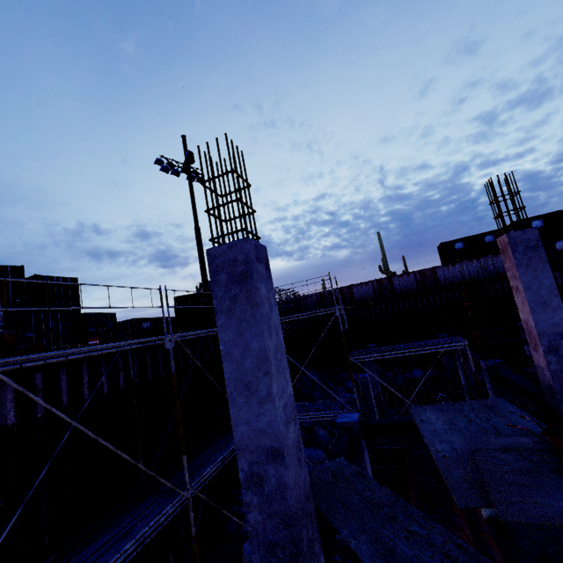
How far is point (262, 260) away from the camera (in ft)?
12.2

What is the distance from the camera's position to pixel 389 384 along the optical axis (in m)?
22.3

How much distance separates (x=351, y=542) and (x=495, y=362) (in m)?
9.99

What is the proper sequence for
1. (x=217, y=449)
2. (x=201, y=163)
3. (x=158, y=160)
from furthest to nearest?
(x=158, y=160) → (x=217, y=449) → (x=201, y=163)

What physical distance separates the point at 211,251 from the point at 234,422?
6.85 ft

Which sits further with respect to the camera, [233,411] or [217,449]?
[217,449]

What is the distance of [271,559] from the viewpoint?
119 inches

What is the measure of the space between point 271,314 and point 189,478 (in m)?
7.10

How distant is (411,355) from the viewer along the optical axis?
53.9ft

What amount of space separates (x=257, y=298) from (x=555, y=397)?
24.2ft

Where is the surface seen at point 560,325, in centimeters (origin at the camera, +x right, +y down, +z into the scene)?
(619, 98, 623)

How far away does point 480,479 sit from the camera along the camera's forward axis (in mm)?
4516

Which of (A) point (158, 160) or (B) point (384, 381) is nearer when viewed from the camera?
(A) point (158, 160)

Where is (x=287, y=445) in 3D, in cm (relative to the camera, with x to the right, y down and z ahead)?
(6, 184, 316)

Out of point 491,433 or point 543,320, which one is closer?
point 491,433

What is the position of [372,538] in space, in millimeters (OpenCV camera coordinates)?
(1219, 3446, 3770)

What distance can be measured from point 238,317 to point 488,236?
35151 millimetres

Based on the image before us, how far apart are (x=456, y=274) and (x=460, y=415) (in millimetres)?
23059

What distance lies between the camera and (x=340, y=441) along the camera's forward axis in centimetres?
686

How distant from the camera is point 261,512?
10.2 feet

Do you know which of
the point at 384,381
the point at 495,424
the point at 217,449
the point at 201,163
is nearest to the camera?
the point at 201,163

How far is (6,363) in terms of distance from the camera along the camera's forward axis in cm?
555

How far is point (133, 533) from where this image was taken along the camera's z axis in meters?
5.91
